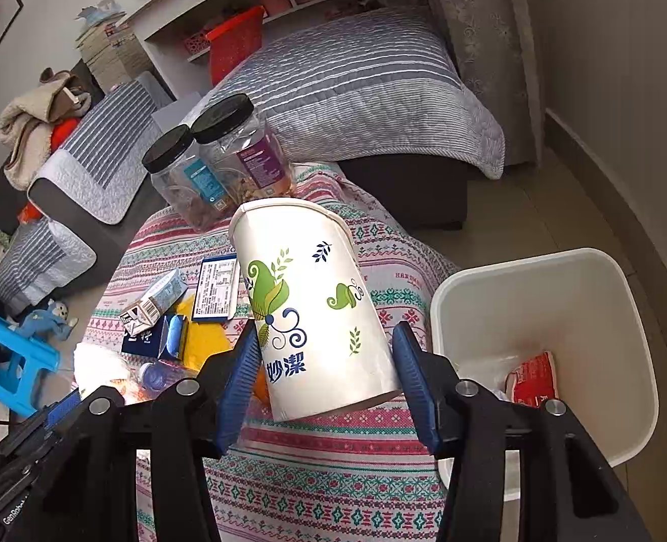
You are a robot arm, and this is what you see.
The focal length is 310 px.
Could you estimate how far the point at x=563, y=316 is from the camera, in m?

0.322m

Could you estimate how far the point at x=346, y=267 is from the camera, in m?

0.118m

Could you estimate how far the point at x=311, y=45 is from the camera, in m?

0.531m

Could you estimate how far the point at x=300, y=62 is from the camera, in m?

0.472m

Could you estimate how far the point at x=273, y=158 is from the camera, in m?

0.394m

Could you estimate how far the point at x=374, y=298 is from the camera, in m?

0.316m

